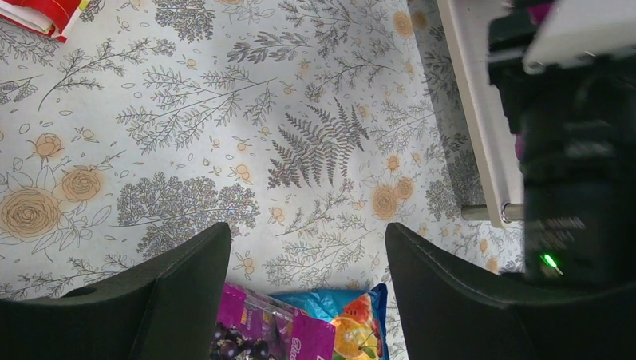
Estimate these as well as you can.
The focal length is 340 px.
At what distance from the camera does the floral tablecloth at pixel (214, 147) appear, in cm? Round it. Format: JSON

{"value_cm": 35}

How far apart, point to point, are pixel (284, 310) and the floral tablecloth at pixel (214, 147), in cm? Round it. Format: JSON

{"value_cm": 17}

Depth reading at pixel (358, 184), in cm? Round it. Format: JSON

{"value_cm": 43}

Tell me the distance from the viewpoint to pixel (270, 250). (Unit: cm) Round it. Format: JSON

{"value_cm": 36}

Find the distance between pixel (231, 223) and the camera. (Unit: cm) Round it. Format: JSON

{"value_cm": 35}

